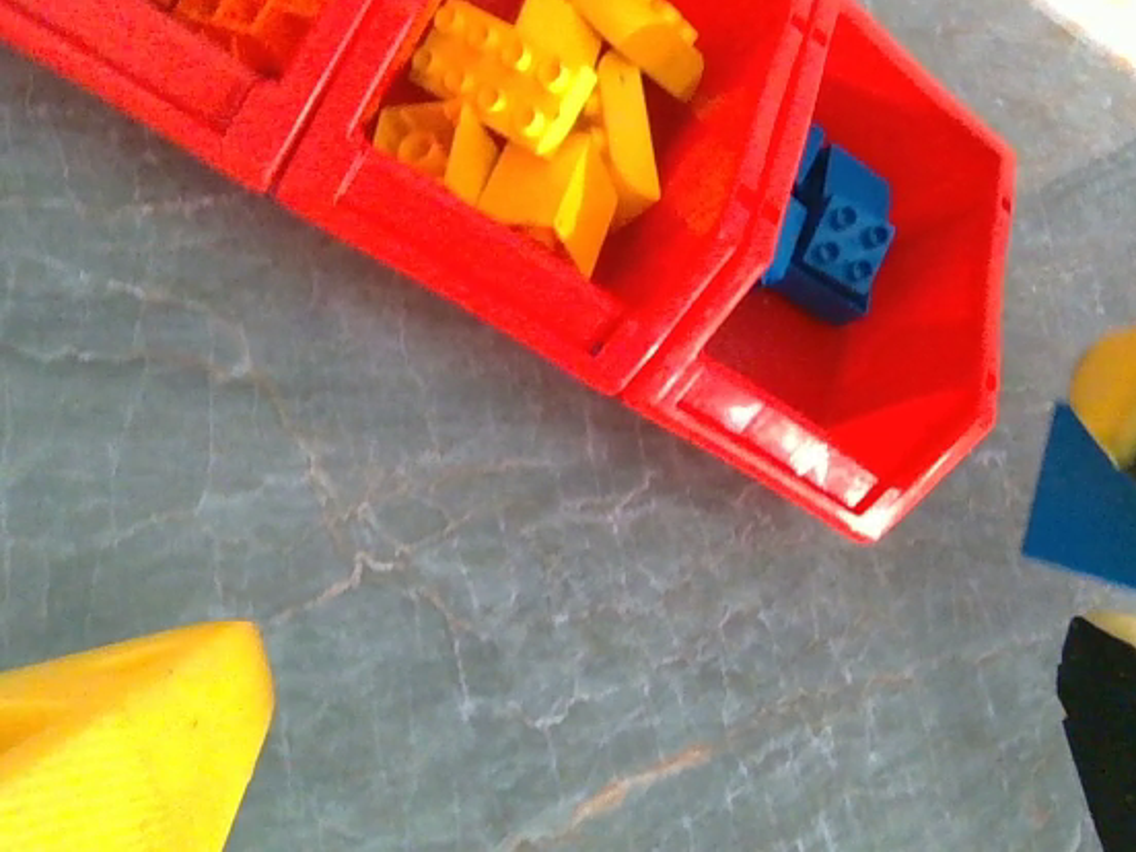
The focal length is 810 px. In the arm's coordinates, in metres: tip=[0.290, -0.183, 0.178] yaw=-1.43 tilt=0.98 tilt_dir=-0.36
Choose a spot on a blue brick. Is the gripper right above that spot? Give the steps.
Blue brick: at (1095, 523)
Going straight down, the gripper lands at: (316, 663)
Gap right in the image ≈ 0.130 m
Gap up in the image ≈ 0.029 m
Image right, in the arm's axes = (cos(yaw), sin(yaw)) = (cos(-1.43), sin(-1.43)) = (0.140, -0.990)
Image up, in the arm's axes = (-sin(yaw), cos(yaw)) = (0.990, 0.140)
Move = gap right * image right + gap up * image up = 0.130 * (0.140, -0.990) + 0.029 * (0.990, 0.140) = (0.047, -0.125) m
New position = tip + move = (0.290, -0.183) + (0.047, -0.125) = (0.337, -0.308) m
Length of the move = sqrt(0.047^2 + (-0.125)^2) = 0.134 m
Lined up (within 0.02 m)? 0.134 >= 0.02, so no
